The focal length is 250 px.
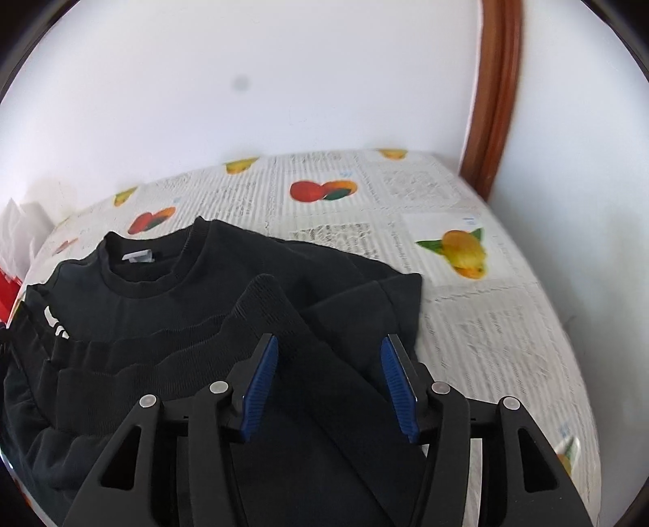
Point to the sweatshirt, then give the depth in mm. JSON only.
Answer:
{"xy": [227, 276], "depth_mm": 186}

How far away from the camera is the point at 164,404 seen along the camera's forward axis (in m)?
0.06

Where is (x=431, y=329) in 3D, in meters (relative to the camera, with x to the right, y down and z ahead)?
(0.080, 0.044, 0.184)

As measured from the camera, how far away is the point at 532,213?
29.1 cm

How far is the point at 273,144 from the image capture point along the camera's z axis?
354 millimetres

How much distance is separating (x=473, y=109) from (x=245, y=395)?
1.642 feet

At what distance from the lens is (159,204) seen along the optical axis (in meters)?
0.30

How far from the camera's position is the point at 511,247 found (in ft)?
0.79

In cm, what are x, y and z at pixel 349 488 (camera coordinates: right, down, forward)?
(1.0, 10.9, 9.1)

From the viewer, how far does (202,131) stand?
309mm

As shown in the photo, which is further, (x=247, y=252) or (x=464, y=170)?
(x=464, y=170)

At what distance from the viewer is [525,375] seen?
0.490 ft

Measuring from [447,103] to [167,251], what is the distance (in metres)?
0.46

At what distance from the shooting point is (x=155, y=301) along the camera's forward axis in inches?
6.63

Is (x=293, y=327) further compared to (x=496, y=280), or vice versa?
(x=496, y=280)

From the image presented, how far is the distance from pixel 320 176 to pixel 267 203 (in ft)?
0.29

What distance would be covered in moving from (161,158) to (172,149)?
0.03m

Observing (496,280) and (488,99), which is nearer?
(496,280)
